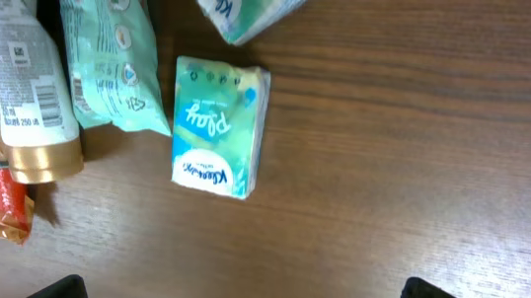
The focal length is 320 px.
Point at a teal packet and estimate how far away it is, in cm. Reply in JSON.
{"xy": [110, 36], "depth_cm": 17.9}
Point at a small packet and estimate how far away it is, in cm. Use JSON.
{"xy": [241, 18], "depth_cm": 16.3}
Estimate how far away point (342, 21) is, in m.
0.175
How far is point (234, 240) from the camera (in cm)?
23.6
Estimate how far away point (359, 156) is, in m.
0.193
